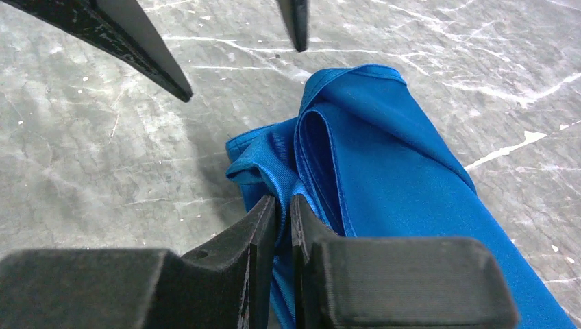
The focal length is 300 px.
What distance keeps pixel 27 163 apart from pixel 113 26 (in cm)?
12.1

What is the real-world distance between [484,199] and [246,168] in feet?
0.533

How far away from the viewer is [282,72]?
226mm

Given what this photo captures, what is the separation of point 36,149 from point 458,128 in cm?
27.9

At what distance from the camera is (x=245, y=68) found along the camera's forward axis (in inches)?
8.75

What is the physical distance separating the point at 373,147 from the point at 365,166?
0.014 meters

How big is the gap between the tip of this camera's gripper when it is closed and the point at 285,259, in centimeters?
3.1

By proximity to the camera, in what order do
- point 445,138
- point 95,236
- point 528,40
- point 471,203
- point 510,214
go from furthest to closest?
1. point 528,40
2. point 445,138
3. point 510,214
4. point 471,203
5. point 95,236

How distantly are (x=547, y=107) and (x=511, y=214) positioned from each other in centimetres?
12.5

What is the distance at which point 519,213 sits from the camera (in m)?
0.199

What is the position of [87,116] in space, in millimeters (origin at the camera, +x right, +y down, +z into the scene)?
(-129, -29, 183)

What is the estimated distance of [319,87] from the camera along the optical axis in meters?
0.168

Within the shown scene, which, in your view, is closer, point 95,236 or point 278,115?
point 95,236

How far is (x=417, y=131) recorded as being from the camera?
18.3cm

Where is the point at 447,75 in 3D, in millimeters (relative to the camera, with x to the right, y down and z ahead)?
(130, -75, 255)

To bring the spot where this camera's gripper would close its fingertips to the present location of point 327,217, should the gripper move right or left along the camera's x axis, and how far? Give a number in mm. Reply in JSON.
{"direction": "right", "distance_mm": 23}

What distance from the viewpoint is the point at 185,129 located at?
0.189 meters

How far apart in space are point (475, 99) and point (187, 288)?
273 mm

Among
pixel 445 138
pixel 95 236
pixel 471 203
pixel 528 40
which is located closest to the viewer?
pixel 95 236

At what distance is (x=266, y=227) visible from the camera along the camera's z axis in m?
0.109

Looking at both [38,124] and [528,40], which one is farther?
[528,40]

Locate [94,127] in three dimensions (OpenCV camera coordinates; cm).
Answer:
(-12.3, -2.2, 18.0)

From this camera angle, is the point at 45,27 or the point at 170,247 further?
the point at 45,27

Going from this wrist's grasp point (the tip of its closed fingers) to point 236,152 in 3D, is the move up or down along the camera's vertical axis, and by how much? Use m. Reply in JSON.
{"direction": "up", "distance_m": 0.025}

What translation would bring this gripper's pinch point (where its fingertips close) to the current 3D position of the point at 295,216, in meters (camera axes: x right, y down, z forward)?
(0.006, 0.001, -0.039)

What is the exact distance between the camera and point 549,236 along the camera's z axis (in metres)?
0.194

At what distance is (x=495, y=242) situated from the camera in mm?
164
